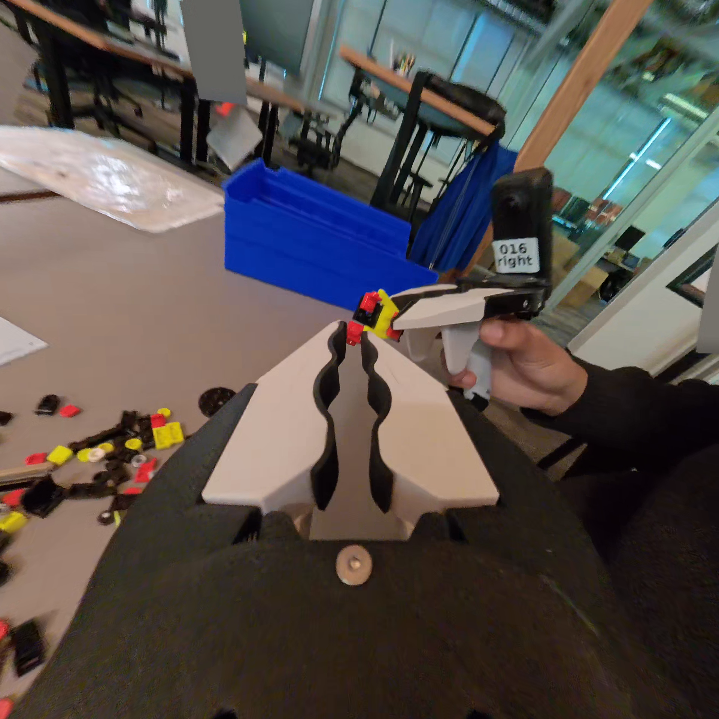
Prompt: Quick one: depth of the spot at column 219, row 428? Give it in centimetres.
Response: 8.0

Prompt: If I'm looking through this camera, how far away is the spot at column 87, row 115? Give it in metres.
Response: 2.084

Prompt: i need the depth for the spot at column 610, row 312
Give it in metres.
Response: 2.551

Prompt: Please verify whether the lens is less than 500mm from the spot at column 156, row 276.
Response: yes

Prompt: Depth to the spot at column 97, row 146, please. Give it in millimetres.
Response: 523

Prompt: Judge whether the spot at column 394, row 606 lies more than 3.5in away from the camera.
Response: no

